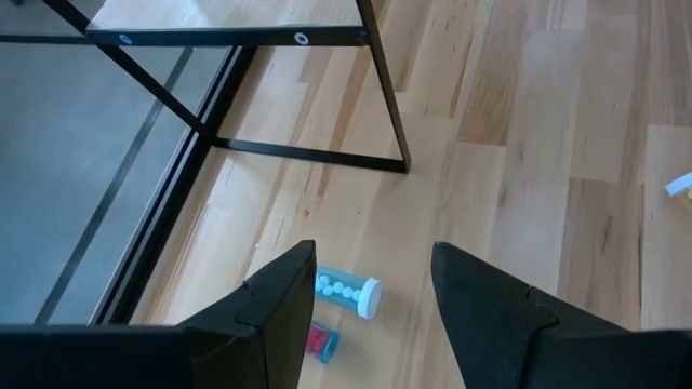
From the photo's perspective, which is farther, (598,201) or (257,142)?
(257,142)

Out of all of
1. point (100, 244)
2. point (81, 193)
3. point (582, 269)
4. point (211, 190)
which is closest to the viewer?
point (582, 269)

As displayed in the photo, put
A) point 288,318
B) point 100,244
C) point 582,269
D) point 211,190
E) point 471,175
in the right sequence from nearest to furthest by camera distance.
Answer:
point 288,318
point 582,269
point 471,175
point 211,190
point 100,244

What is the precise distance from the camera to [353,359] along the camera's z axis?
9.18 inches

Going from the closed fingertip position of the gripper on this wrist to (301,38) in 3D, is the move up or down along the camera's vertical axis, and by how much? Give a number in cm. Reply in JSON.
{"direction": "up", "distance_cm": 9.7}

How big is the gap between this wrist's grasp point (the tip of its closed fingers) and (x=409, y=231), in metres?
0.151

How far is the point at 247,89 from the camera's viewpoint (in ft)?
1.198

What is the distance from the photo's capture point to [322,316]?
25.0cm

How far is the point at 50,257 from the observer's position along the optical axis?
143.0 cm

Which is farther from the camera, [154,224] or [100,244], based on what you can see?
[100,244]

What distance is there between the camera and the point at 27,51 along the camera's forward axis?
2.188 meters

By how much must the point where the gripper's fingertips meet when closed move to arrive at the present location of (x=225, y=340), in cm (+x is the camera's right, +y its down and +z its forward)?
(-2.5, -0.2, -6.8)

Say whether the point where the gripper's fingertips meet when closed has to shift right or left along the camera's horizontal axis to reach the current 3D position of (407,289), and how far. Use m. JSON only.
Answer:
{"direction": "right", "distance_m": 0.030}

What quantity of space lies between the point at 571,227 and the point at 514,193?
41mm

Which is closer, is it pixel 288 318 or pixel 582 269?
pixel 288 318

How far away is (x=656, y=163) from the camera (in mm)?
228

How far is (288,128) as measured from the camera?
32.9cm

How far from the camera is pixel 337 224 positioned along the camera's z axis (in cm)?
27.5

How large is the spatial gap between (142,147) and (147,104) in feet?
0.815

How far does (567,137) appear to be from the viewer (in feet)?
0.824

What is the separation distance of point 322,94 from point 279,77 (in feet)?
0.192

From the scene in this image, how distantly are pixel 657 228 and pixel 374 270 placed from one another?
0.179m

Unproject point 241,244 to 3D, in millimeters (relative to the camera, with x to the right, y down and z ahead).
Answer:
(-89, 39, 292)

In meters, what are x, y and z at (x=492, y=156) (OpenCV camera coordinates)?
(0.108, -0.031, 0.261)

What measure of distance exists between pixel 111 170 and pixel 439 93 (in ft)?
5.422

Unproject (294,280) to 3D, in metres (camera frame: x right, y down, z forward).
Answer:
(-0.012, 0.018, 0.076)

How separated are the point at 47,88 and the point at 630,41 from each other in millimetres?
2598
